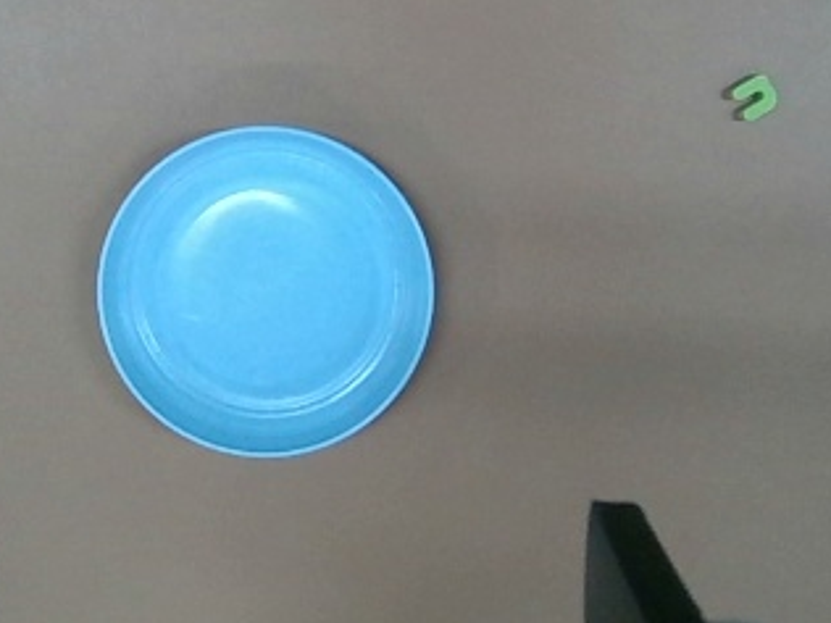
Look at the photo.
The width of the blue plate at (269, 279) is 20 cm.
